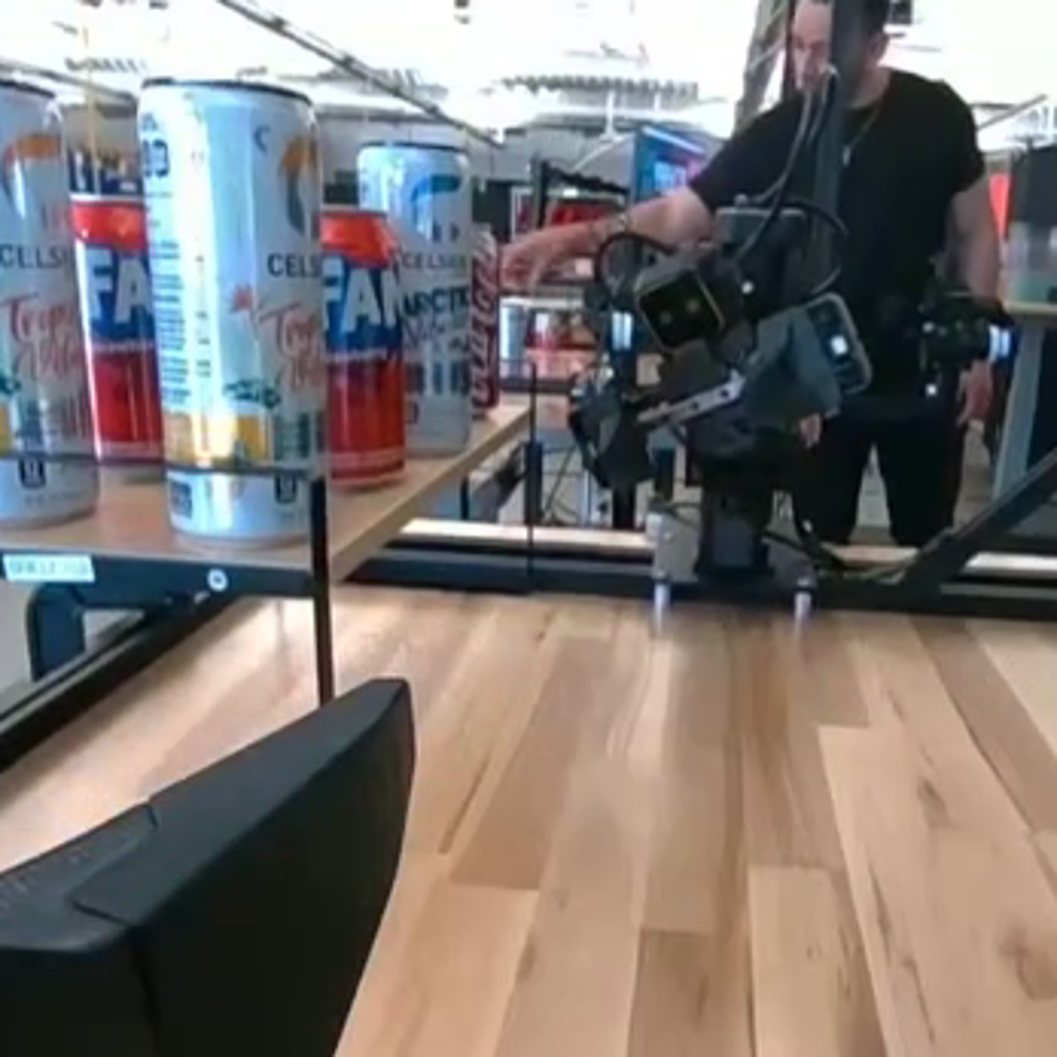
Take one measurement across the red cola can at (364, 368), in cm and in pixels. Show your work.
Real span ≈ 11.8 cm
Endpoints: (360, 210), (368, 484)
Span in the image = √((368 − 360)² + (484 − 210)²) = 274 px
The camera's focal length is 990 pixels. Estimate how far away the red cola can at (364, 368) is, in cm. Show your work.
Distance from the camera = focal length × real span ÷ span in the image = 990 × 11.8 ÷ 274 = 42.6 cm
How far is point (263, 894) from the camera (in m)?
0.075
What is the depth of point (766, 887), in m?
0.420
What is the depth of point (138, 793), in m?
0.470
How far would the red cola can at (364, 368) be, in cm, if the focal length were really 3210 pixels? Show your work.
Distance from the camera = focal length × real span ÷ span in the image = 3210 × 11.8 ÷ 274 = 138.2 cm
